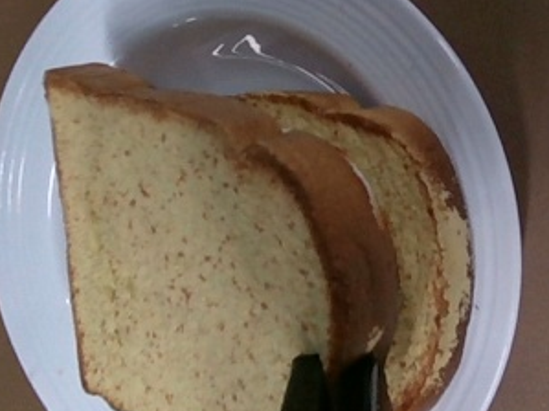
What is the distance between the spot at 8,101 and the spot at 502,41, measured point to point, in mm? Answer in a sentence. A string stretched from the spot at 8,101 to the spot at 502,41 would measure 201mm.
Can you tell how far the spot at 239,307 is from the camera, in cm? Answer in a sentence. Measured from the camera, the spot at 239,307 is 16.9cm away.
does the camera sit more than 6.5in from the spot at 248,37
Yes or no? Yes
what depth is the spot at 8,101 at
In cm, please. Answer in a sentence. Looking through the camera, the spot at 8,101 is about 30.8cm away.
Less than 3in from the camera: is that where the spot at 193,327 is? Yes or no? No
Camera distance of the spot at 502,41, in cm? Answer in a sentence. The range from the camera to the spot at 502,41 is 23.3cm.
